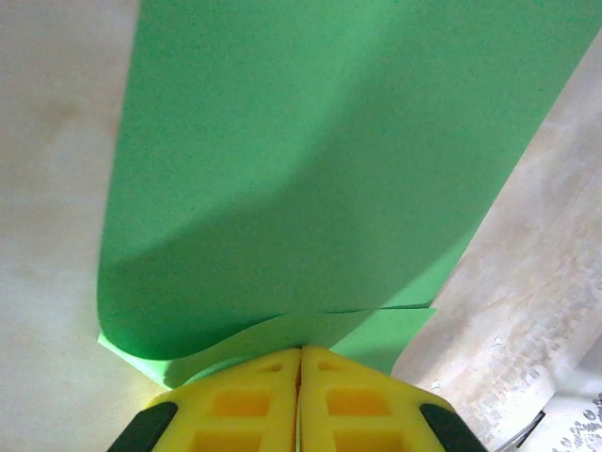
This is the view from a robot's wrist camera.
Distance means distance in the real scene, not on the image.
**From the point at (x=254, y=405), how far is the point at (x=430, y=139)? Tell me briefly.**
It comes to 6.5 cm.

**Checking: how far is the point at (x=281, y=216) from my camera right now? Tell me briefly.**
The point at (x=281, y=216) sits about 6.6 cm away.

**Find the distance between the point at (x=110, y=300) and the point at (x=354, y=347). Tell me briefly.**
They're about 7.0 cm apart.

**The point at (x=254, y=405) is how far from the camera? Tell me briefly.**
Around 7.2 cm.

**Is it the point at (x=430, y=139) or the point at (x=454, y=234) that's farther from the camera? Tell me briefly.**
The point at (x=454, y=234), it's more distant.

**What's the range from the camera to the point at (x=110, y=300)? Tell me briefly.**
Roughly 5.5 cm from the viewpoint.

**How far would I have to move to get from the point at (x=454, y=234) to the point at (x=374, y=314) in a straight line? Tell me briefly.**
About 3.3 cm apart.

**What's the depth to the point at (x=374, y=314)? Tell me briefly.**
Roughly 10.2 cm.

